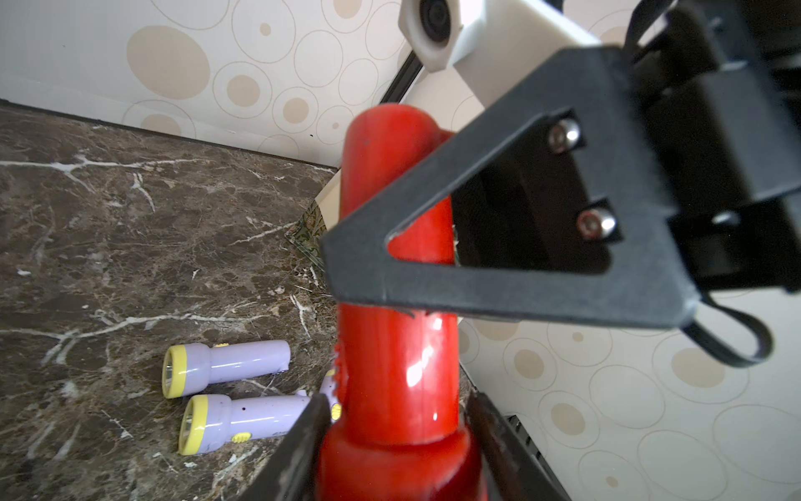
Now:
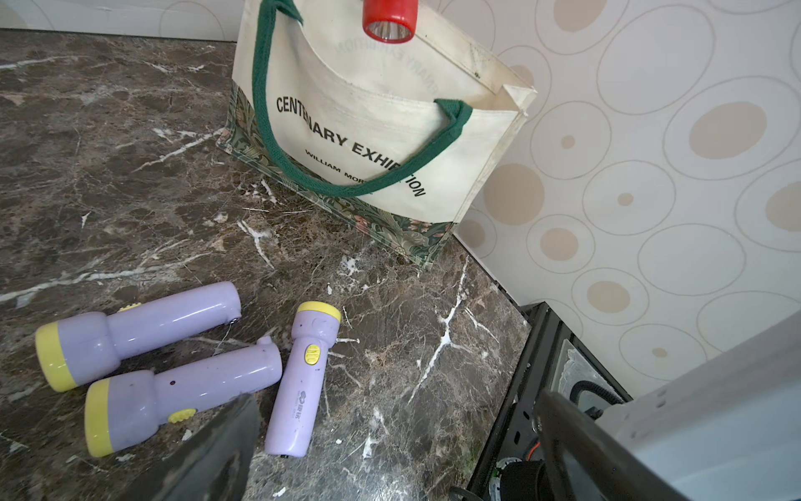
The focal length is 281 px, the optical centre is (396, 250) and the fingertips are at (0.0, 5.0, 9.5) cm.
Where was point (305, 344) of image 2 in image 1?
[332, 402]
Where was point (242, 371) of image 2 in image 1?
[287, 413]
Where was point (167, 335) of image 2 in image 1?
[240, 372]
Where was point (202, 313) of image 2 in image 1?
[265, 361]
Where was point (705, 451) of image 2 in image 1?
out of view
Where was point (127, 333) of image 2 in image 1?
[219, 364]
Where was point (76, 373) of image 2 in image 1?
[187, 385]
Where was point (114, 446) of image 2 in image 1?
[199, 449]
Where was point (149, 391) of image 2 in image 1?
[229, 411]
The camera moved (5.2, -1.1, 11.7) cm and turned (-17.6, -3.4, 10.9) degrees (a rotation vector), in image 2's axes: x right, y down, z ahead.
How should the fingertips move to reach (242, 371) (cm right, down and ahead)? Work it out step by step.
Match in image 1: (287, 413)
Lens distortion: small
Corrected for the turn = (287, 413) rotated by (17.6, 3.4, -10.9) degrees = (338, 324)
Disparity in x = 338 − 242 = 96 px
Pixels from centre = 338 − 396 = -58 px
Depth = (focal length × move right − pixels from centre × move ahead) / disparity = (281 × 5.2 − (-58) × 11.7) / 96 = (1461.2 − (-678.6)) / 96 = 2139.8 / 96 = 22.3 cm
Right of the camera ≈ -12.3 cm
Down from the camera ≈ 9.1 cm
From the fingertips = (right, down, depth) − fingertips = (-12.3, 9.1, 22.3) − (0.0, 5.0, 9.5) = (-12.3, 4.1, 12.8) cm
Would closing now pinch that exact spot? no
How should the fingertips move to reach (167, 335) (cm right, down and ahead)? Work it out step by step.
Match in image 1: (240, 372)
Lens distortion: small
Corrected for the turn = (240, 372) rotated by (17.6, 3.4, -10.9) degrees = (289, 299)
Disparity in x = 289 − 167 = 122 px
Pixels from centre = 289 − 396 = -107 px
Depth = (focal length × move right − pixels from centre × move ahead) / disparity = (281 × 5.2 − (-107) × 11.7) / 122 = (1461.2 − (-1251.9)) / 122 = 2713.1 / 122 = 22.2 cm
Right of the camera ≈ -18.2 cm
Down from the camera ≈ 6.4 cm
From the fingertips = (right, down, depth) − fingertips = (-18.2, 6.4, 22.2) − (0.0, 5.0, 9.5) = (-18.2, 1.4, 12.7) cm
Would closing now pinch that exact spot? no
